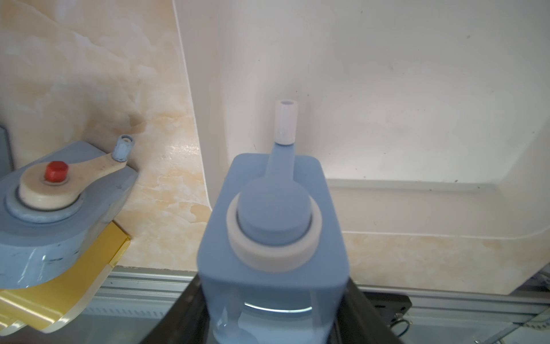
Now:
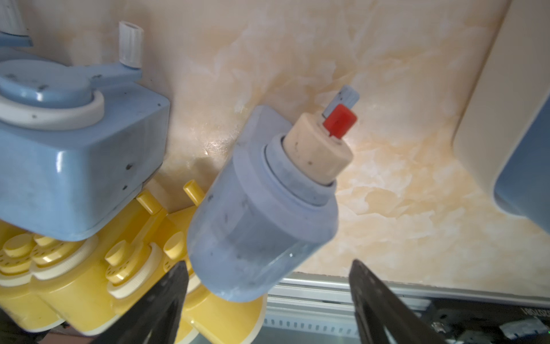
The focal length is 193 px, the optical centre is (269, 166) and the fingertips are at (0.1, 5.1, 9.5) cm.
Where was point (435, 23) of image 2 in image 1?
[185, 99]
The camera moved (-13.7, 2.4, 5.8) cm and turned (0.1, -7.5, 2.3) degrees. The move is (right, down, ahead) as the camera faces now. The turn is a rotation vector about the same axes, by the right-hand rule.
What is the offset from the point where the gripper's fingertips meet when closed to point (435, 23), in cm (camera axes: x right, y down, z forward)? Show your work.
Same point in image 1: (185, 99)
Lens distortion: small
With the camera's turn undone = (185, 99) rotated by (-0.1, 7.5, -2.3) degrees = (211, 105)
Disparity in x = 211 - 435 = -224 px
Pixels from centre = 211 - 269 = -58 px
Depth = (focal length · move right - pixels from centre · move ahead) / disparity = (193 · (-13.7) - (-58) · 5.8) / (-224) = (-2644.1 - (-336.4)) / (-224) = -2307.7 / (-224) = 10.3 cm
Right of the camera ≈ 9.0 cm
Down from the camera ≈ -7.1 cm
From the fingertips = (right, down, depth) - fingertips = (9.0, -7.1, 10.3) - (0.1, 5.1, 9.5) = (8.9, -12.2, 0.8) cm
Between the fingers? no
